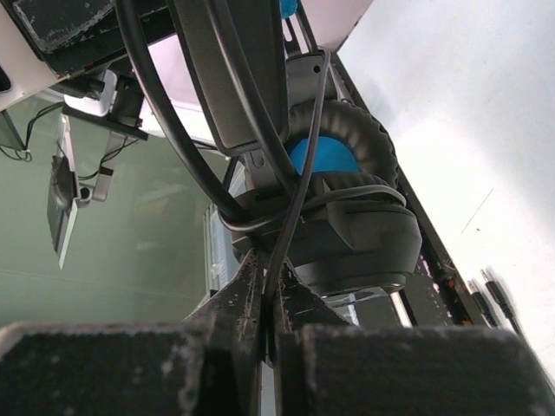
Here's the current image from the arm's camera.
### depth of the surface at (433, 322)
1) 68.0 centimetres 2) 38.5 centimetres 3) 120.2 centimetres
2

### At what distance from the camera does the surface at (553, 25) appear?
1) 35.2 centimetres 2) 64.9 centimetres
1

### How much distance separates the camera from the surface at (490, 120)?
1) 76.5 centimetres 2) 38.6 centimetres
2

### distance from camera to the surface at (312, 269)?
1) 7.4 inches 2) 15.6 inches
1

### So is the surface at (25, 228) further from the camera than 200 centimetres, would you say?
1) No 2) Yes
1

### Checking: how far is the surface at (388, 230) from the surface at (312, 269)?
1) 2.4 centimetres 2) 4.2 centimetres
2

